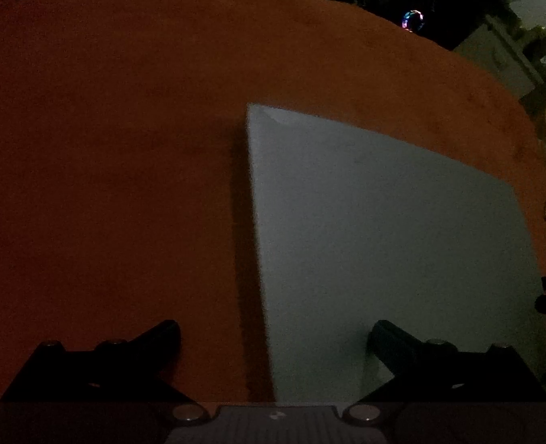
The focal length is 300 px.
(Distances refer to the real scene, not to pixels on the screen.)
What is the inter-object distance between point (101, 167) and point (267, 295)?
0.13m

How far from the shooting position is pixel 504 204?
0.26 metres

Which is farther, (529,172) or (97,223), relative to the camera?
(529,172)

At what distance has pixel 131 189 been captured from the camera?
0.556 ft

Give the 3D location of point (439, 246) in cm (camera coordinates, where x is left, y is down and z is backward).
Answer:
(-12.0, 1.6, -19.1)

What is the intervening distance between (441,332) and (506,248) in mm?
147

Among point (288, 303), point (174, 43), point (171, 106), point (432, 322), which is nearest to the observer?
point (288, 303)

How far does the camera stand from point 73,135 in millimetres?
168

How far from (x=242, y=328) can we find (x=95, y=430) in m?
0.12

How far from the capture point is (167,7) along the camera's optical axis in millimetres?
260

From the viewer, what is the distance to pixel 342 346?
137 mm

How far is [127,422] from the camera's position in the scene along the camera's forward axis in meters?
0.05

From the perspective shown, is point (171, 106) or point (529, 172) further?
point (529, 172)

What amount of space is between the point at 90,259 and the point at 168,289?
0.05 m

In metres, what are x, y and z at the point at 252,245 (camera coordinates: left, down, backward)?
(0.012, 0.014, -0.181)

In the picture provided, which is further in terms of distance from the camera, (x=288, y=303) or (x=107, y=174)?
(x=107, y=174)

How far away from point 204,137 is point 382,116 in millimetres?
195

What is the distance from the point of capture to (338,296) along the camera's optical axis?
5.75 inches

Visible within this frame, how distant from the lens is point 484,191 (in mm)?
250

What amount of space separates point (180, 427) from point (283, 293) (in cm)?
9.1

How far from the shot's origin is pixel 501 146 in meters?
0.42

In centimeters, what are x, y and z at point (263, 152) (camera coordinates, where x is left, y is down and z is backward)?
(0.5, -3.9, -16.7)

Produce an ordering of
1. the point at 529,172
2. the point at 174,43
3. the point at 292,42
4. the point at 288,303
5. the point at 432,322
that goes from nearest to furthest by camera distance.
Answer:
the point at 288,303
the point at 432,322
the point at 174,43
the point at 292,42
the point at 529,172
